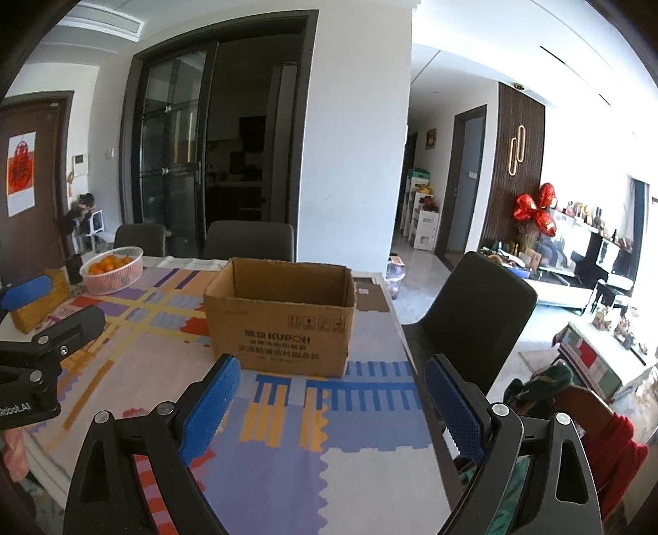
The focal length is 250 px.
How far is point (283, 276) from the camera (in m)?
0.484
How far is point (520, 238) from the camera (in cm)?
211.6
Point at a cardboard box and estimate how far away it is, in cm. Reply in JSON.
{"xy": [283, 319], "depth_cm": 35.7}
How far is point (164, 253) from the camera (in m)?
0.874
